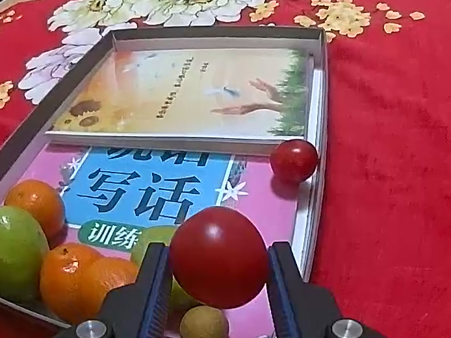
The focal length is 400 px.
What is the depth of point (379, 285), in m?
0.185
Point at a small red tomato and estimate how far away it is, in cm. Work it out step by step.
Location: (292, 159)
Edge pixels: (272, 170), (318, 155)
Size in pixels = sqrt((318 - 272)**2 + (170 - 155)**2) = 48 px
Actual size ~ 2.9 cm
Depth = focal length * actual size / size in pixels = 400 * 2.9 / 48 = 24.2 cm
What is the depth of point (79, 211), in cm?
25.2
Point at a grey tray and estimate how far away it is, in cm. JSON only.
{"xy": [0, 159], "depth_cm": 26.8}
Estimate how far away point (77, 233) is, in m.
0.238
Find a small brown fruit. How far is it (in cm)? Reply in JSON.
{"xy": [203, 328], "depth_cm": 16.3}
